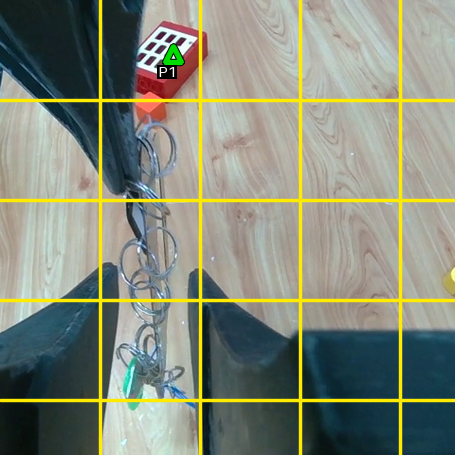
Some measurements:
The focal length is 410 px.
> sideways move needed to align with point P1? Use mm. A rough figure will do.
Right: 11 millimetres
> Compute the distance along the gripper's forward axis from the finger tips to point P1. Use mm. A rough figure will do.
~378 millimetres
